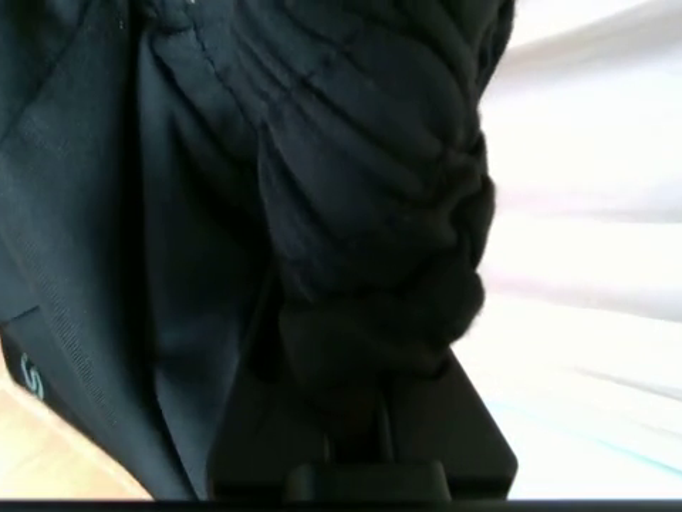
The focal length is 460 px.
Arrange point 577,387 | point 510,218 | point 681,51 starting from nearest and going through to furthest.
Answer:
point 681,51 < point 510,218 < point 577,387

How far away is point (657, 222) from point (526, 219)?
0.18 metres

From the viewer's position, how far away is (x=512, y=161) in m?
0.72

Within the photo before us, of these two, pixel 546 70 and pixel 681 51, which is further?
pixel 546 70

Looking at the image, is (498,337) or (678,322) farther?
(498,337)

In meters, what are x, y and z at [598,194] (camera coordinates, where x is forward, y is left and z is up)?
(0.646, -0.344, 0.083)

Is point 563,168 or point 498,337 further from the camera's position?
point 498,337

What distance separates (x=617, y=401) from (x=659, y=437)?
0.09m

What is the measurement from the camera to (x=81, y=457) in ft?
3.15

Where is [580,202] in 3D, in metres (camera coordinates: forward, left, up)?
(0.675, -0.334, 0.075)

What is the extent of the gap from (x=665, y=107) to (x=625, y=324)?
38.0 cm

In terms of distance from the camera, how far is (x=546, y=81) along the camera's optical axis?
0.61 meters

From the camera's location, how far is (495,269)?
0.91 metres

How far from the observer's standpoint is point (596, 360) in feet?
2.93

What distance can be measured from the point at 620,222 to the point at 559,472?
715 millimetres

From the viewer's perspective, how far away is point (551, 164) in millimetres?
669

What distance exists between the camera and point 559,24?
56.7 cm

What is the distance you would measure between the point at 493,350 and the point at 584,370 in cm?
22.5

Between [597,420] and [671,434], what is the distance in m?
0.16

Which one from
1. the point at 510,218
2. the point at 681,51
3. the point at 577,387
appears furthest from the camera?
the point at 577,387

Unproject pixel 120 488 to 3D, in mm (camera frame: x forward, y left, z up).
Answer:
(1011, 516, -544)

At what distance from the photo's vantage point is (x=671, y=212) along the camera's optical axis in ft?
1.94

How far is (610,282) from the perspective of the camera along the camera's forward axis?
73.3 cm
